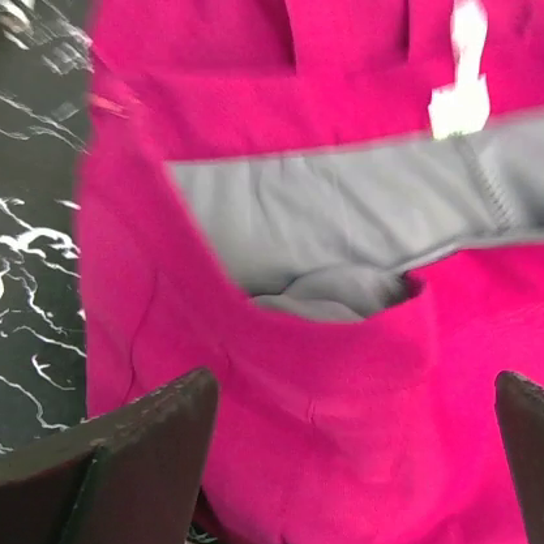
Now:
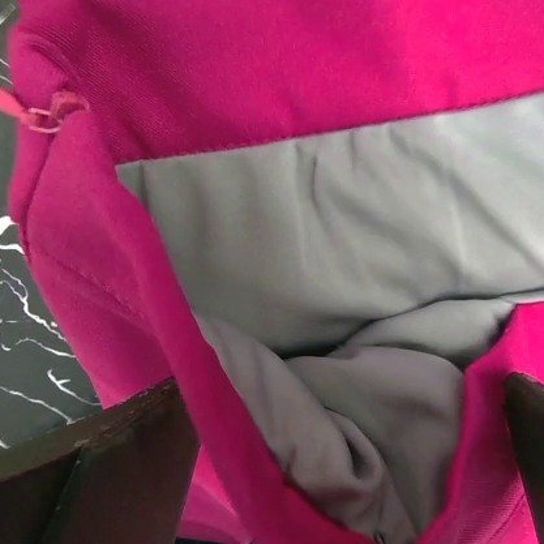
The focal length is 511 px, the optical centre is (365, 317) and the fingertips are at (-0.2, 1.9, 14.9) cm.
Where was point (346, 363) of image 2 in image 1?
[292, 300]
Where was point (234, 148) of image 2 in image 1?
[213, 159]
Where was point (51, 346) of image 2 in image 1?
[42, 333]
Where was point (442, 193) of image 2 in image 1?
[334, 193]
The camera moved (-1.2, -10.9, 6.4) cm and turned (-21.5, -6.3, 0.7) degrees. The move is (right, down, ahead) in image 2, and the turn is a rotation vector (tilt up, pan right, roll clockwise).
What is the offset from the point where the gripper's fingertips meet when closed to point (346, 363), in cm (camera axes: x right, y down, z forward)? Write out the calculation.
In image 1: (292, 300)
Lens distortion: small
Without the rotation = (292, 300) rotated by (21.5, 6.3, -0.7) degrees = (344, 98)
Parallax in y = 98 - 363 = -265 px
Pixels from centre = 98 - 317 = -219 px
Depth = (focal length × move down - pixels from centre × move ahead) / parallax = (511 × (-10.9) - (-219) × 6.4) / (-265) = (-5569.9 - (-1401.6)) / (-265) = -4168.3 / (-265) = 15.7 cm
Right of the camera = (x - centre x) × depth / focal length = (346 - 365) × 15.7 / 511 = -0.6 cm
Down from the camera = (y - centre y) × depth / focal length = (363 - 317) × 15.7 / 511 = 1.4 cm
From the fingertips = (right, down, depth) - fingertips = (-0.6, 1.4, 15.7) - (-0.2, 1.9, 14.9) = (-0.4, -0.5, 0.8) cm
Is that point where the fingertips would close? maybe
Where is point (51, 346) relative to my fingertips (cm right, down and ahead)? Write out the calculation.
In image 1: (42, 333)
Lens distortion: small
Without the rotation = (42, 333) rotated by (21.5, 6.3, -0.7) degrees = (99, 143)
Parallax in y = 143 - 346 = -203 px
Pixels from centre = 143 - 317 = -174 px
Depth = (focal length × move down - pixels from centre × move ahead) / parallax = (511 × (-10.9) - (-174) × 6.4) / (-203) = (-5569.9 - (-1113.6)) / (-203) = -4456.3 / (-203) = 22.0 cm
Right of the camera ≈ -13.7 cm
Down from the camera ≈ 1.2 cm
From the fingertips = (right, down, depth) - fingertips = (-13.7, 1.2, 22.0) - (-0.2, 1.9, 14.9) = (-13.5, -0.7, 7.1) cm
Is that point where the fingertips would close? no
